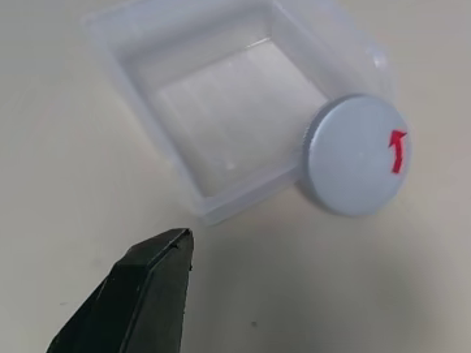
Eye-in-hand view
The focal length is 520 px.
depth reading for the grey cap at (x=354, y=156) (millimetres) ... 211
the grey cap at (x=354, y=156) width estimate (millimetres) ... 45
